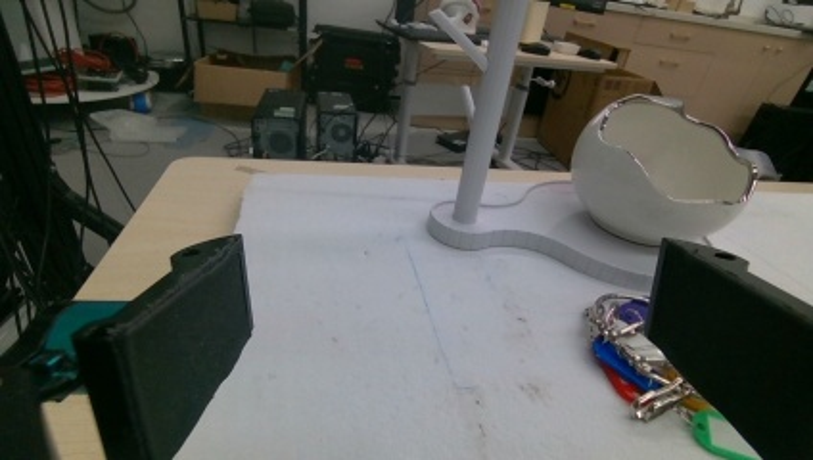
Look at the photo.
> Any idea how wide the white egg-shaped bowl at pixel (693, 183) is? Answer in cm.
Just about 12.5 cm.
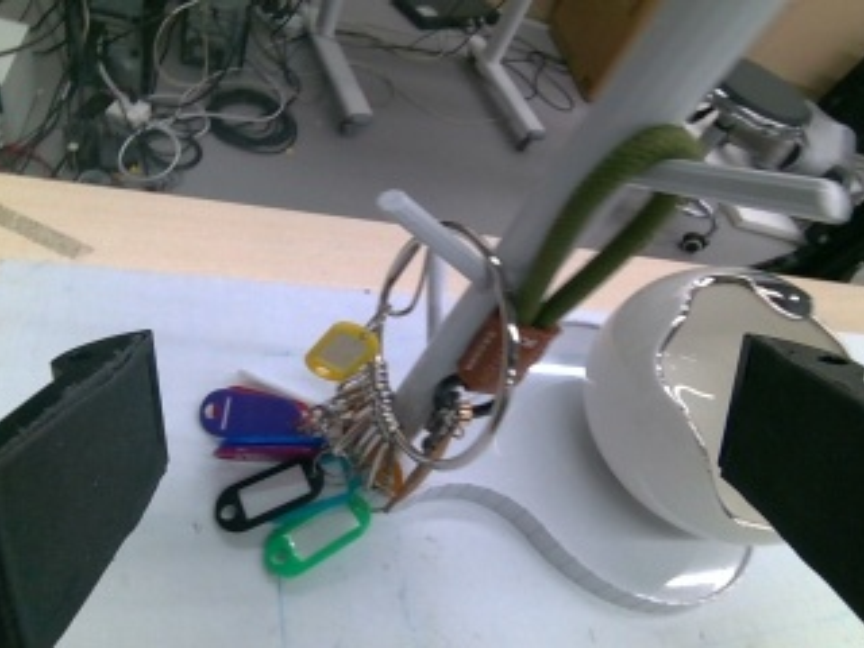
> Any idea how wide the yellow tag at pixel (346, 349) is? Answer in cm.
Just about 2.0 cm.
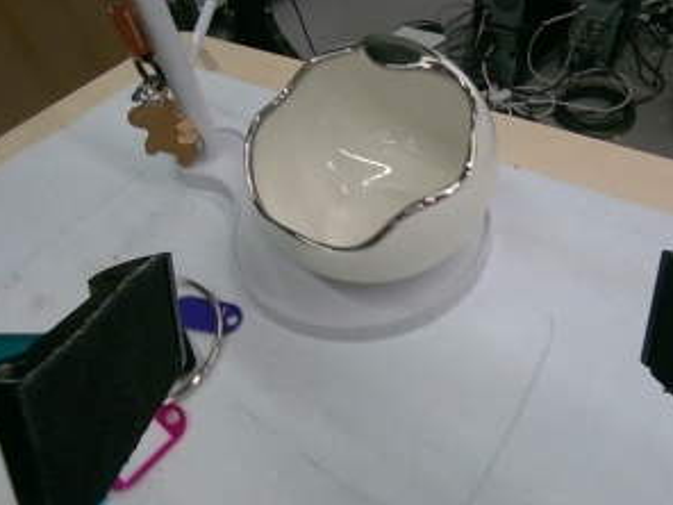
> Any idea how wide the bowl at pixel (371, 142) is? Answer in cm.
Just about 11.9 cm.
